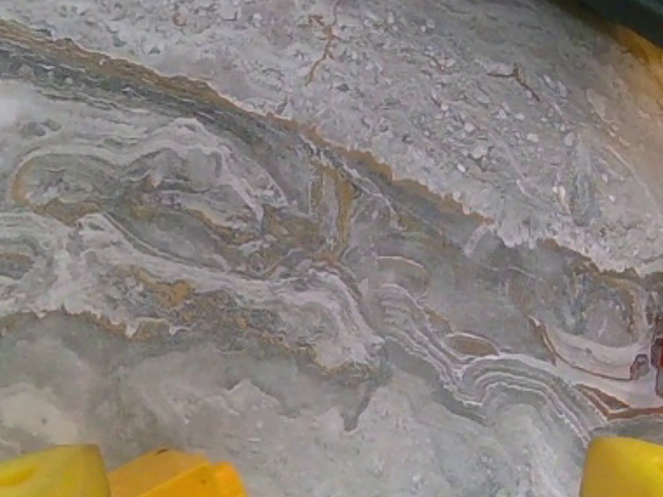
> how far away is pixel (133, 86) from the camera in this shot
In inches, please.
6.0 inches.
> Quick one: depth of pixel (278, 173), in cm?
16.6 centimeters.
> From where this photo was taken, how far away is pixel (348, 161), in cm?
17.6 centimeters.
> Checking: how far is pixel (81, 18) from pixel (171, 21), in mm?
21 millimeters.
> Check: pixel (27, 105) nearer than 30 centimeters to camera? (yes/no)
Yes.
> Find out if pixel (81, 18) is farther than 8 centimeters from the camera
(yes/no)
Yes.
